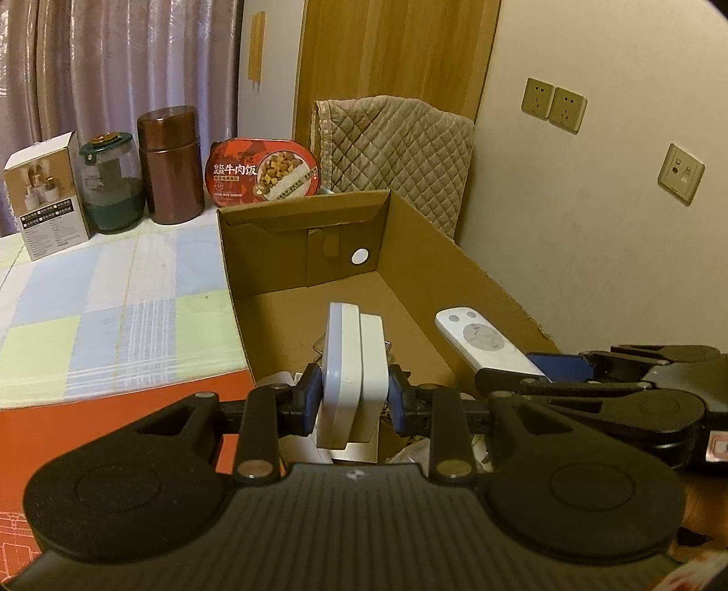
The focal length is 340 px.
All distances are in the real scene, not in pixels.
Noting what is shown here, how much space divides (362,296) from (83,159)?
508 mm

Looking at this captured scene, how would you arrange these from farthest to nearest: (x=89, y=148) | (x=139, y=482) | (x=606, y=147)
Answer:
(x=606, y=147), (x=89, y=148), (x=139, y=482)

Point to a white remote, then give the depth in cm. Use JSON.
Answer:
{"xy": [482, 341], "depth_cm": 22.1}

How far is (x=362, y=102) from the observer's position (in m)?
0.62

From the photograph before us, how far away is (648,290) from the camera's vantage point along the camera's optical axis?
501 mm

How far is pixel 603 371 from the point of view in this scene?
0.542 feet

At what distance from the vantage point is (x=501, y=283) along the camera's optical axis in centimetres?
88.4

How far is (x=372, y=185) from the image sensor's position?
0.72 metres

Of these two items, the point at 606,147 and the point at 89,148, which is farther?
the point at 606,147

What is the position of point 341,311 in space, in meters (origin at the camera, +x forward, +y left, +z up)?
(0.167, 0.007, -0.011)

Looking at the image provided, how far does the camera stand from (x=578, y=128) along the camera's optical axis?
56.3 centimetres

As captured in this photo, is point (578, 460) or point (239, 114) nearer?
point (578, 460)

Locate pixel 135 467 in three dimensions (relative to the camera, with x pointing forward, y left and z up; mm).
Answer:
(52, 45, -36)

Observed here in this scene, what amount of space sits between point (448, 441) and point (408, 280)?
35.2cm

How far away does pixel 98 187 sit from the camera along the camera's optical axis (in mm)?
429

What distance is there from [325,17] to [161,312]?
596mm

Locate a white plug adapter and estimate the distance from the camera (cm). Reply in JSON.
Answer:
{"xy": [352, 368], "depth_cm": 13.5}

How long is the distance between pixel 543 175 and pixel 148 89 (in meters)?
1.41

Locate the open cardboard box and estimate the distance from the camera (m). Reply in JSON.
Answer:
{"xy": [423, 255], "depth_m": 0.379}

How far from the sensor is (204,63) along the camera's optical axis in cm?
106.6
